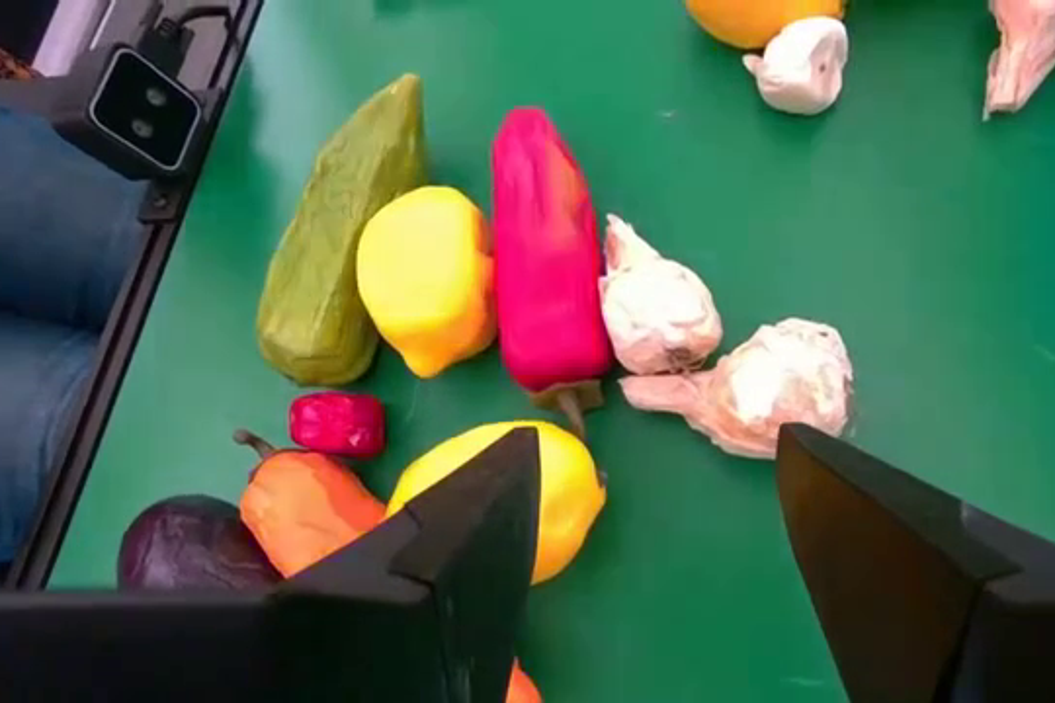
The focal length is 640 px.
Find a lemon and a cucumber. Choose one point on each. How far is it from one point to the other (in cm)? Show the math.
Lemon: pixel (426, 276), depth ≈ 21.0 cm
Cucumber: pixel (329, 235), depth ≈ 23.3 cm
Offset across the image ≈ 4.6 cm
Depth offset = 23.3 − 21.0 = 2.3 cm
Straight-line distance = √(offset across the image² + depth offset²) = √(4.6² + 2.3²) = 5.1 cm
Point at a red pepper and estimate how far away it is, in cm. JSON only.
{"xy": [544, 243], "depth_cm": 21.2}
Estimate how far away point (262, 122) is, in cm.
32.2
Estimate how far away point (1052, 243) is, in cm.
20.4
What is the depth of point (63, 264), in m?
0.514
